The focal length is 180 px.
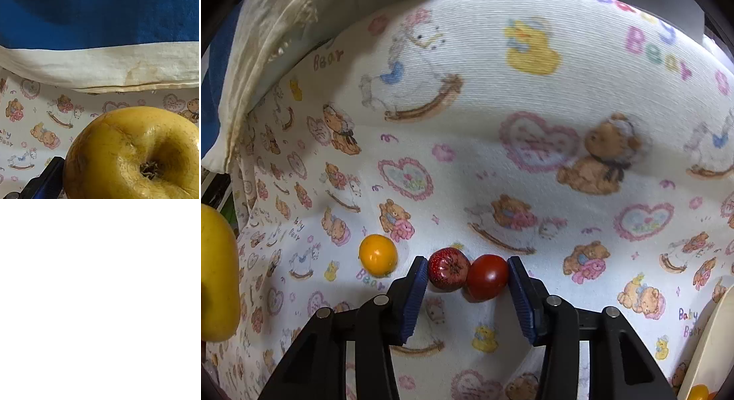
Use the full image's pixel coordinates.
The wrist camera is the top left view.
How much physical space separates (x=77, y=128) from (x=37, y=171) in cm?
8.4

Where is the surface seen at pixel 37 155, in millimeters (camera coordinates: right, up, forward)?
(-94, -79, 250)

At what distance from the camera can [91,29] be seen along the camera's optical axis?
157 mm

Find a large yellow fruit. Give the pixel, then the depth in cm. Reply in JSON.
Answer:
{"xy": [140, 177], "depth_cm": 7.5}

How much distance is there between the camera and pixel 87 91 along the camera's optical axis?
170 millimetres

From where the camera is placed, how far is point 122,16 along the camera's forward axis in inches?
5.84

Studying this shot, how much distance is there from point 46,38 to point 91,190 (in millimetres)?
136

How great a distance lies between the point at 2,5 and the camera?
0.484 ft

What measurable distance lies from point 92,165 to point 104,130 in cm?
1.8

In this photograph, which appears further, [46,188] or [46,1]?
[46,1]

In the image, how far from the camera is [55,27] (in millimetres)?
158

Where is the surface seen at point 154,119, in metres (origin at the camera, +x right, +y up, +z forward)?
(0.027, -0.010, 0.087)

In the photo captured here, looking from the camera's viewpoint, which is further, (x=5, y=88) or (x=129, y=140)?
(x=5, y=88)

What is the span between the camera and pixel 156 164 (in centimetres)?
8.1

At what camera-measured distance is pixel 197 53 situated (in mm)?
144

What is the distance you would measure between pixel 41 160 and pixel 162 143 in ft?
0.677

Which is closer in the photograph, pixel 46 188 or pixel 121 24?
pixel 46 188

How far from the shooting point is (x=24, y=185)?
20.1cm
